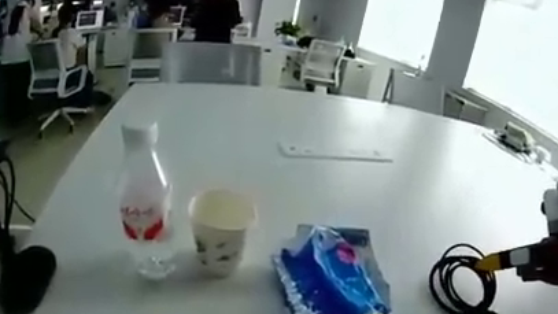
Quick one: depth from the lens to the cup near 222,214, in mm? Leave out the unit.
322

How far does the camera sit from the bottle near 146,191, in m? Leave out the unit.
0.234

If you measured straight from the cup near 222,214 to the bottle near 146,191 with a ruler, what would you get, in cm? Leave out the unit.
10.4

